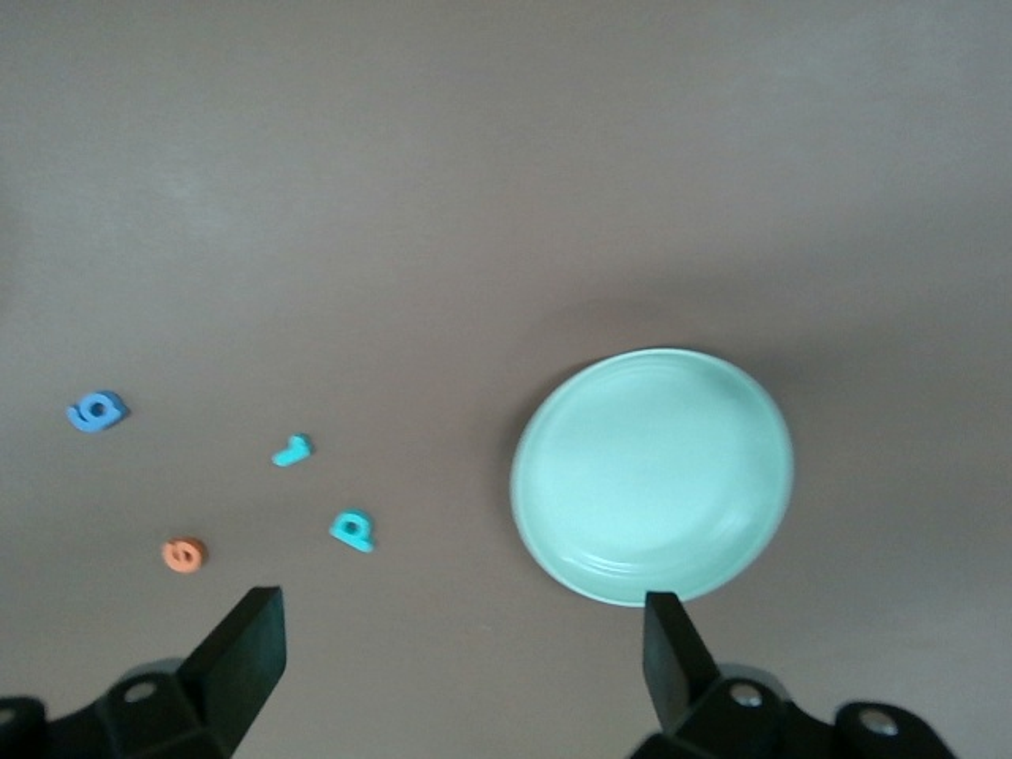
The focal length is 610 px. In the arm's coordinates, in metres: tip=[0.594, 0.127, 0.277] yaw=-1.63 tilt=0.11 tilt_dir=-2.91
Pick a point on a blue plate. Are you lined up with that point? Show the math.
Blue plate: at (655, 462)
Spot straight below the gripper: (477, 379)
Gap right in the image ≈ 0.130 m
Gap up in the image ≈ -0.065 m
Image right, in the arm's axes = (cos(yaw), sin(yaw)) = (cos(-1.63), sin(-1.63)) = (-0.059, -0.998)
Image up, in the arm's axes = (-sin(yaw), cos(yaw)) = (0.998, -0.059)
Move = gap right × image right + gap up × image up = 0.130 × (-0.059, -0.998) + (-0.065) × (0.998, -0.059) = (-0.073, -0.126) m
Target = tip + move = (0.594, 0.127) + (-0.073, -0.126) = (0.521, 0.001) m
Length of the move = √((-0.073)² + (-0.126)²) = 0.146 m
Lined up (within 0.02 m)? 0.146 ≥ 0.02, so no
